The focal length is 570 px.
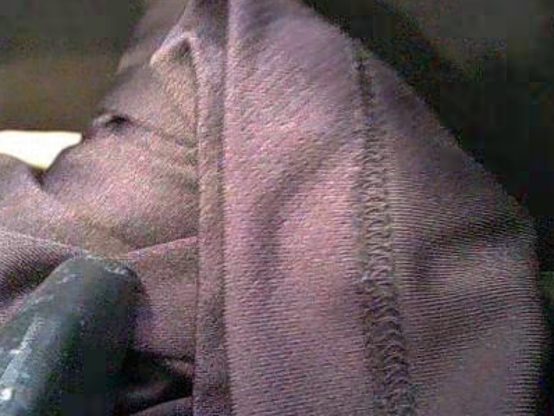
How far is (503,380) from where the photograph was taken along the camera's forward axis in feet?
0.253

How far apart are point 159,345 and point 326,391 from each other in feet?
0.109

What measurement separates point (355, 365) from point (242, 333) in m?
0.016

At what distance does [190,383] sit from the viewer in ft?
0.317

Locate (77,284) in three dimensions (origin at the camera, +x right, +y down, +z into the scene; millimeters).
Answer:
(-31, 12, 86)

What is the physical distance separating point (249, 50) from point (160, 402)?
0.061 m

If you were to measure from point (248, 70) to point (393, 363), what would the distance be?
4.9 centimetres

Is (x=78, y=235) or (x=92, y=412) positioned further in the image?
(x=78, y=235)

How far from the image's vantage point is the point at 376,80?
0.294ft

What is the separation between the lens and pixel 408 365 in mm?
76

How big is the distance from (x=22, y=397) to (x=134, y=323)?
34 mm

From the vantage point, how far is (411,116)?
0.090 metres

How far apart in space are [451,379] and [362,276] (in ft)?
0.060

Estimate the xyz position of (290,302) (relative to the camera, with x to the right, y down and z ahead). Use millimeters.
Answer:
(2, 13, 79)

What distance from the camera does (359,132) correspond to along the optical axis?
8.5cm

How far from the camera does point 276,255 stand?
8.2 cm

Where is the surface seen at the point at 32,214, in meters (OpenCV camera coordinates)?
(-0.047, 0.001, 0.109)

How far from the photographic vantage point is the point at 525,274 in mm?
85

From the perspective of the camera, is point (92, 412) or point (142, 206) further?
point (142, 206)

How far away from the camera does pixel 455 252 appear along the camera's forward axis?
84 millimetres
